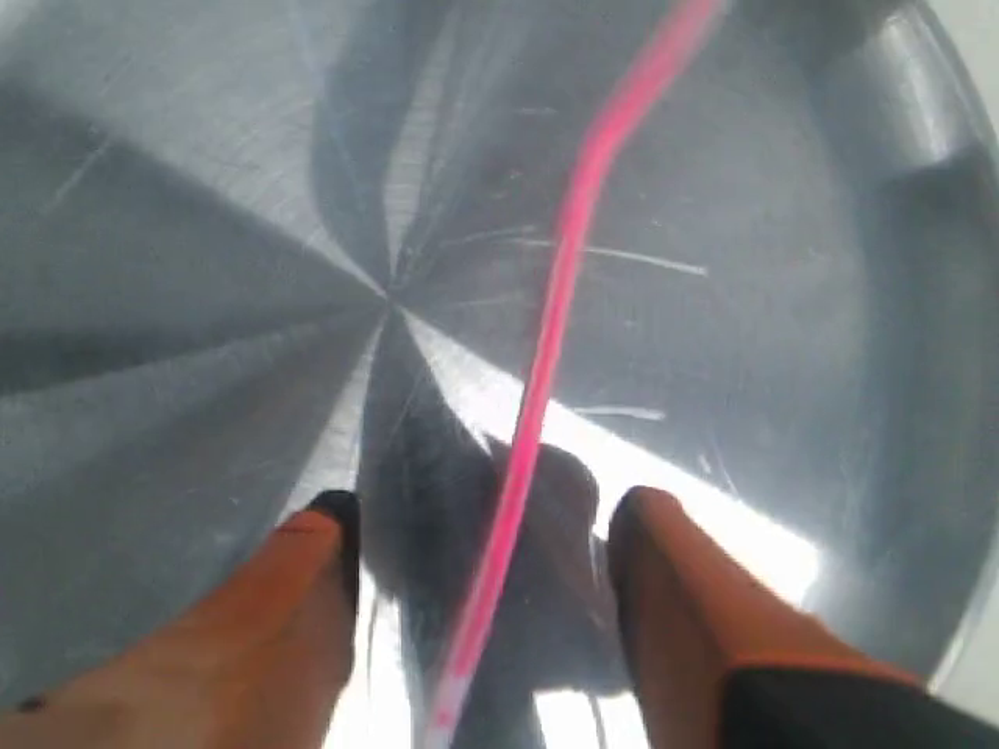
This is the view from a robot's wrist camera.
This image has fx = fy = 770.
- Within the frame, could more equal-width items be lined up side by side to the right of the round shiny stainless-steel plate at 189,233 than to its left?
- yes
- Would a gripper entering from the left border of the photo reach the round shiny stainless-steel plate at 189,233 sooner than one entering from the right border?
- yes
